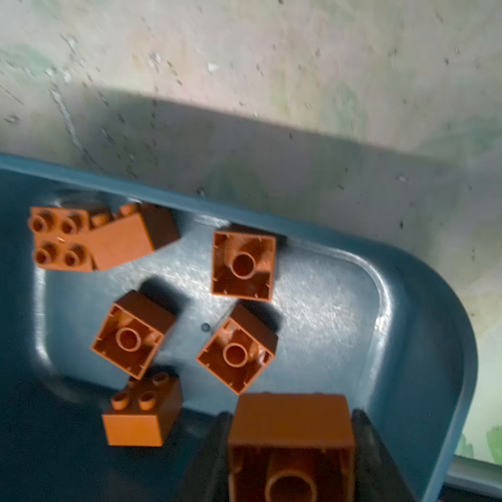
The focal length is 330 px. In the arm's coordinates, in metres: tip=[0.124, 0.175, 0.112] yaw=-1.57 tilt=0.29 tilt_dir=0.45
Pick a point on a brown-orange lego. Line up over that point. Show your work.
Brown-orange lego: pixel (290, 440)
Where the gripper would land: (283, 427)
Error right in the picture ≈ 0.004 m
Error up in the picture ≈ 0.014 m, ignoring height (the point only appears below the landing spot because of the viewpoint)
Picture right, in the arm's axes = (cos(yaw), sin(yaw)) = (cos(-1.57), sin(-1.57)) = (0.001, -1.000)
Picture up, in the arm's axes = (-sin(yaw), cos(yaw)) = (1.000, 0.001)
Move = error right × picture right + error up × picture up = 0.004 × (0.001, -1.000) + 0.014 × (1.000, 0.001) = (0.014, -0.004) m
Goal = tip + move = (0.124, 0.175) + (0.014, -0.004) = (0.138, 0.171) m
Length of the move = √(0.014² + (-0.004)²) = 0.015 m
Lined up before moving (within 0.02 m)? 0.015 < 0.02, so yes
